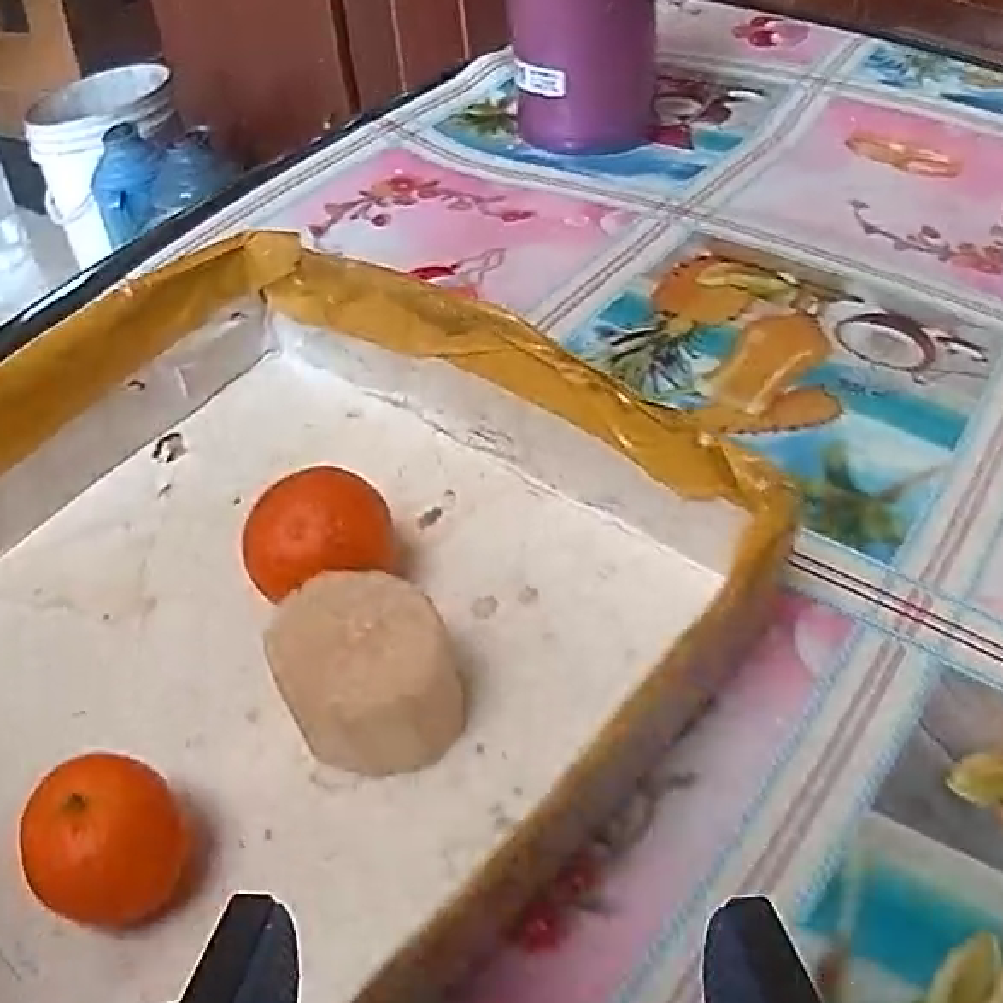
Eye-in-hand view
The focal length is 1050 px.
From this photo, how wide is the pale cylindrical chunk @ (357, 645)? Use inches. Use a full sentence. The pale cylindrical chunk @ (357, 645) is approximately 1.4 in in width.
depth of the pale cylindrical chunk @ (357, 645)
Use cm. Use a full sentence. Seen from the camera, the pale cylindrical chunk @ (357, 645) lies at a depth of 20.9 cm.
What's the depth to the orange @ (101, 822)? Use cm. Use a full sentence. Along the camera's viewing axis, the orange @ (101, 822) is 18.8 cm out.
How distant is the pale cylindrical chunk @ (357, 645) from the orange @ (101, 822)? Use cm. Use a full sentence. The estimated distance from the pale cylindrical chunk @ (357, 645) to the orange @ (101, 822) is 6.2 cm.
